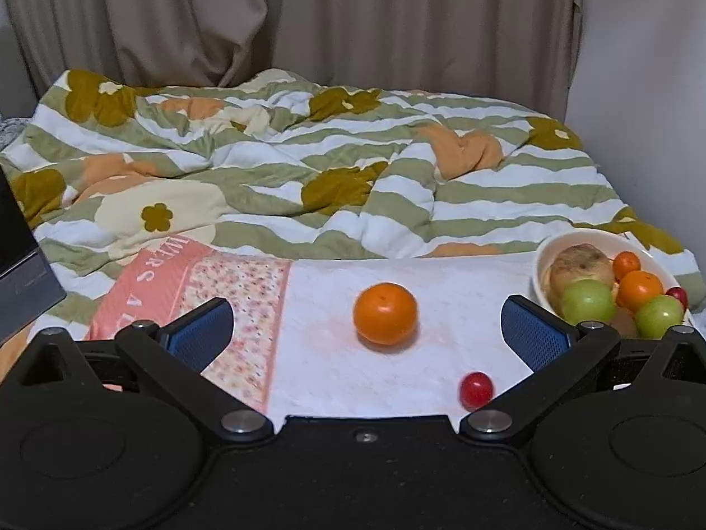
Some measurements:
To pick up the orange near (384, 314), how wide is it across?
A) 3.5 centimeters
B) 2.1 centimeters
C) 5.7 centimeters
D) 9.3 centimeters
C
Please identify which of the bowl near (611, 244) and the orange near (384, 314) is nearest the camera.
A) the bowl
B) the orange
B
